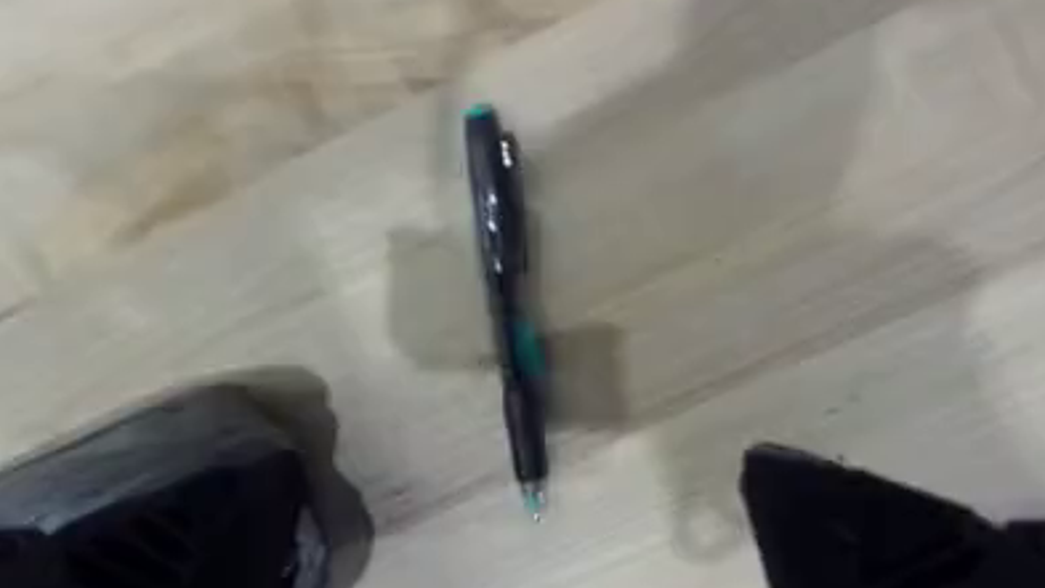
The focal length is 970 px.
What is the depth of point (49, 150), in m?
0.341
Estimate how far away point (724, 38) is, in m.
0.308
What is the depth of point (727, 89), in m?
0.312
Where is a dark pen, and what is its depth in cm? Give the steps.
Position in the image: (493, 152)
Edges: (486, 106), (538, 518)
Apparent size = sqrt((538 - 486)^2 + (518 - 106)^2) = 415 px
True size: about 14.6 cm
Depth = focal length * true size / apparent size = 970 * 14.6 / 415 = 34.1 cm
